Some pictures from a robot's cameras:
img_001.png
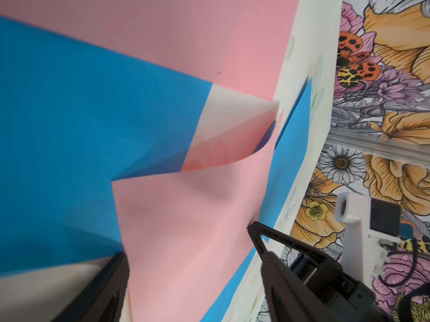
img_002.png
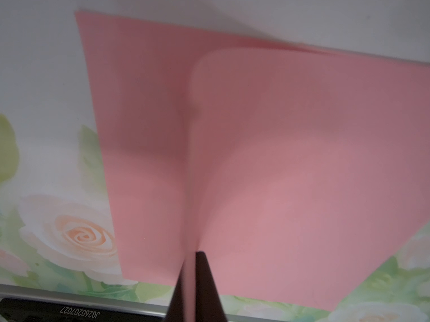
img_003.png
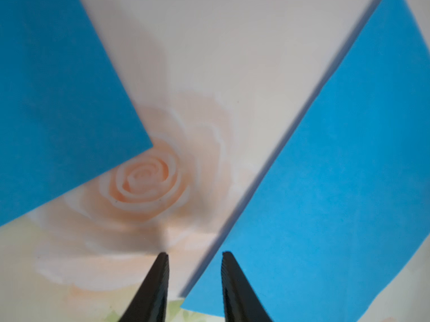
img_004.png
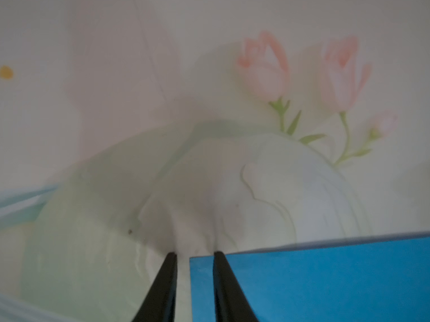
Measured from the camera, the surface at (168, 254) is 9.2 cm away.
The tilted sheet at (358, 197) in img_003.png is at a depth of 13.7 cm.
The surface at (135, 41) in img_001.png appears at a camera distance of 6.3 cm.
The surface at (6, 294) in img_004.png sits 8.7 cm from the camera.
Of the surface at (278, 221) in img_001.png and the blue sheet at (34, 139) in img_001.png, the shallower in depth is the blue sheet at (34, 139) in img_001.png.
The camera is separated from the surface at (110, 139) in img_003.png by 7.3 cm.
